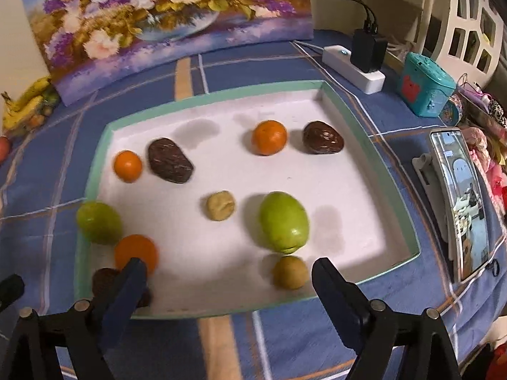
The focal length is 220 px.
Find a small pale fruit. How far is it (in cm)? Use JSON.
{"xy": [220, 205], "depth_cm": 17.8}
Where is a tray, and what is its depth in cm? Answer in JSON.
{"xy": [214, 95], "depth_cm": 24.4}
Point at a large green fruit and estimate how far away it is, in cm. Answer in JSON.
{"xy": [284, 222], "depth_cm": 15.0}
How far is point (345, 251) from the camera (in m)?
0.163
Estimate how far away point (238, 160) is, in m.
0.222
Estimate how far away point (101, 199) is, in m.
0.217
